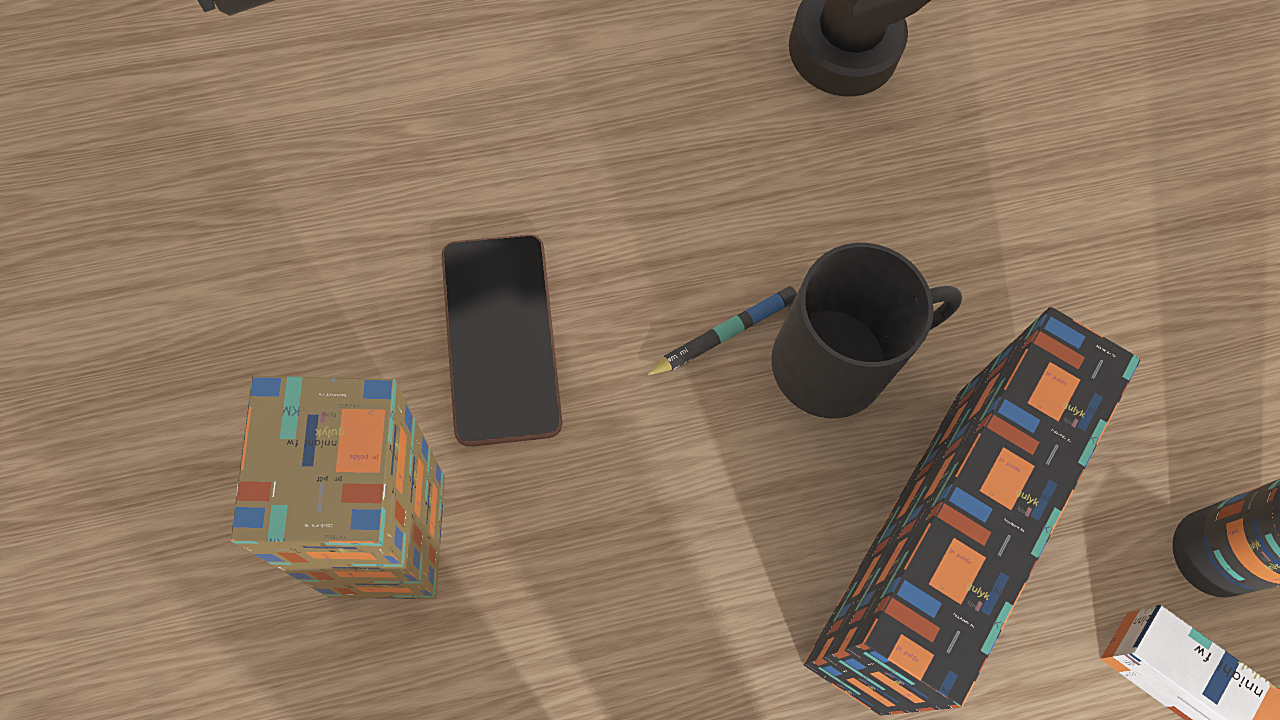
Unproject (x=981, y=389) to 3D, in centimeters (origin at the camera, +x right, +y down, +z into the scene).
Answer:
(21.2, 1.8, 68.4)

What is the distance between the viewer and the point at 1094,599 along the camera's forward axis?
73.3 cm

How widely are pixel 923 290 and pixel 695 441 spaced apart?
18.5cm

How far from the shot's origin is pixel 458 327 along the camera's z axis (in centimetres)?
76.7

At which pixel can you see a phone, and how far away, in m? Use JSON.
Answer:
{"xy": [500, 341], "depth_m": 0.765}

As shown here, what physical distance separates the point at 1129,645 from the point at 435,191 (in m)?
0.561

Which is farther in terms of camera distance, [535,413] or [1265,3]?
[1265,3]

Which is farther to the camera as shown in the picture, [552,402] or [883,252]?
[552,402]

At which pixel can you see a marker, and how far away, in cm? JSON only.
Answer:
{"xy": [725, 330], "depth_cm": 77.1}

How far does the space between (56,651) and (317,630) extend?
0.161 m

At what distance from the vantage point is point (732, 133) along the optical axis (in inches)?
32.98

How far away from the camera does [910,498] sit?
0.695m

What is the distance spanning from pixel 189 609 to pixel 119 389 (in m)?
0.161

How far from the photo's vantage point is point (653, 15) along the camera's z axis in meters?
0.870

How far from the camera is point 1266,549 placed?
650 mm

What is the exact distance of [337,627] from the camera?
70.4 centimetres

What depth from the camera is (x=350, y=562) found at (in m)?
0.571

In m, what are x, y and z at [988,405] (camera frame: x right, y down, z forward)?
(0.197, 0.026, 0.623)

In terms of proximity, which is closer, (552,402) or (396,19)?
(552,402)
